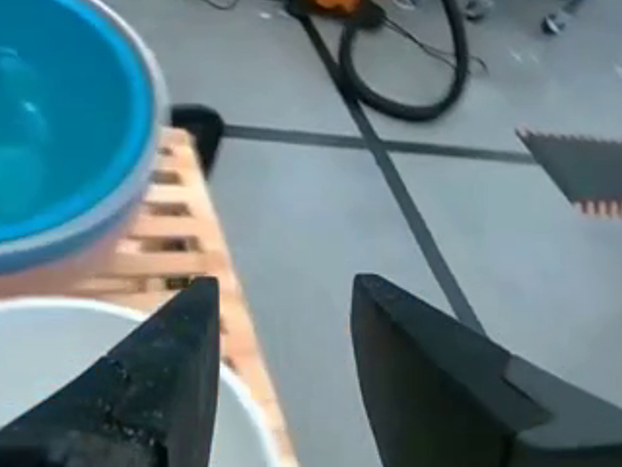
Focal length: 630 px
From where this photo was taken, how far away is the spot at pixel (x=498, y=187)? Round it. 2.4 m
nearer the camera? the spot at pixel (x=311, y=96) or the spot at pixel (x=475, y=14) The spot at pixel (x=311, y=96)
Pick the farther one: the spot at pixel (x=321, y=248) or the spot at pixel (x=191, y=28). The spot at pixel (x=191, y=28)
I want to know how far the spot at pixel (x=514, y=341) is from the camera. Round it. 1.9 m
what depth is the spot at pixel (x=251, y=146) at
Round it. 2.1 m
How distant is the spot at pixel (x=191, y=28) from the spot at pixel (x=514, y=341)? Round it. 1.7 m
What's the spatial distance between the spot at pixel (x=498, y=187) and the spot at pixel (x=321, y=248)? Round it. 0.9 m
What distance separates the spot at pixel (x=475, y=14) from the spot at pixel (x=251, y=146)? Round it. 1.9 m
